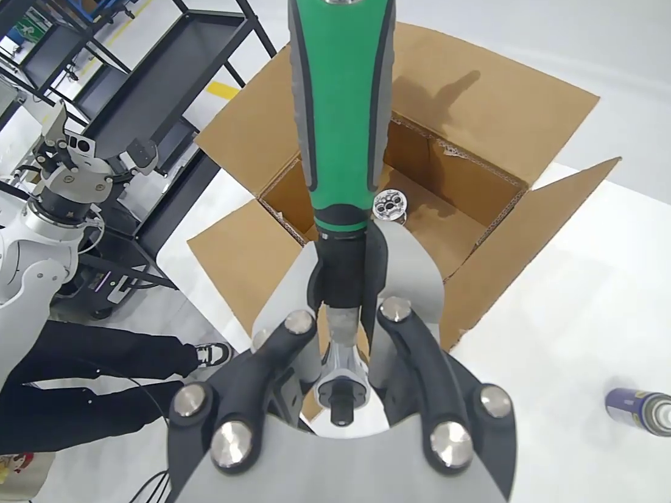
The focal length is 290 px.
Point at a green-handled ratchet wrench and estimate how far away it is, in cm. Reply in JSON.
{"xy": [341, 24], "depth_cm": 7.1}
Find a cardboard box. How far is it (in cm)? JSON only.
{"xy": [478, 124], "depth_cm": 36.7}
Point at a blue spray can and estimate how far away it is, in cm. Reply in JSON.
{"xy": [654, 412], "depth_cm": 27.1}
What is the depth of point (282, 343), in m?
0.08
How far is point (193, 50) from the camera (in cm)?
78.8
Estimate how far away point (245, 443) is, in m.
0.06
